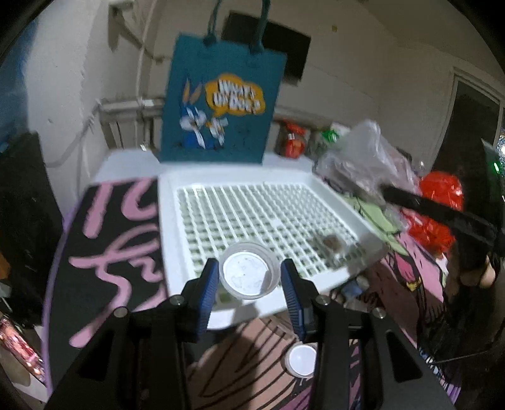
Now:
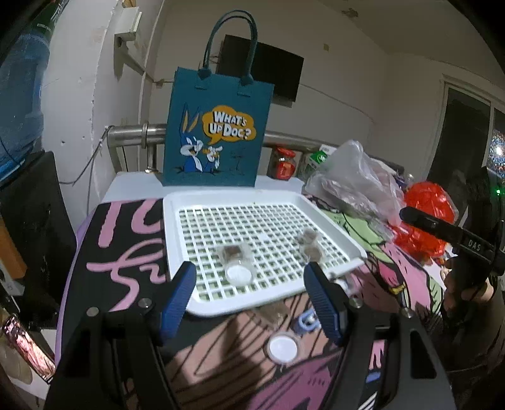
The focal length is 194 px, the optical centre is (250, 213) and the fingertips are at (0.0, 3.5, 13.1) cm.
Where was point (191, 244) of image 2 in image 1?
[192, 232]
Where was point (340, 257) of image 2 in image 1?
[359, 248]
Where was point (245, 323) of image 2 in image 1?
[259, 331]
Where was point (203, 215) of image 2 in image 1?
[205, 196]
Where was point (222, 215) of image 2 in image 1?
[228, 197]
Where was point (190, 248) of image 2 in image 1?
[191, 237]
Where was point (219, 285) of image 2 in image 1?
[227, 283]
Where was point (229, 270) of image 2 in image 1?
[238, 264]
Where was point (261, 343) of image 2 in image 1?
[279, 354]
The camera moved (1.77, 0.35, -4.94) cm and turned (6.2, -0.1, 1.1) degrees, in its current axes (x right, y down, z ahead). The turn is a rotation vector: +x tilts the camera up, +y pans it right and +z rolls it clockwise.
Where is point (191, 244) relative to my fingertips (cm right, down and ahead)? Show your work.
Same point in image 1: (192, 232)
Lens distortion: too large to triangulate
Estimated depth: about 29.0 cm
Right of the camera: about -9.1 cm
Down from the camera: about 4.9 cm
Offset = (right, down, depth) - fingertips = (-9.1, 4.9, 29.0) - (0.0, 3.5, 13.1) = (-9.1, 1.4, 15.9) cm
Between the fingers? no
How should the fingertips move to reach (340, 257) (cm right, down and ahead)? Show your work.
Same point in image 1: (359, 248)
Lens distortion: too large to triangulate
Estimated depth: about 32.8 cm
Right of the camera: about 16.9 cm
Down from the camera: about 8.2 cm
Offset = (right, down, depth) - fingertips = (16.9, 8.2, 32.8) - (0.0, 3.5, 13.1) = (16.9, 4.7, 19.7) cm
Between the fingers? no
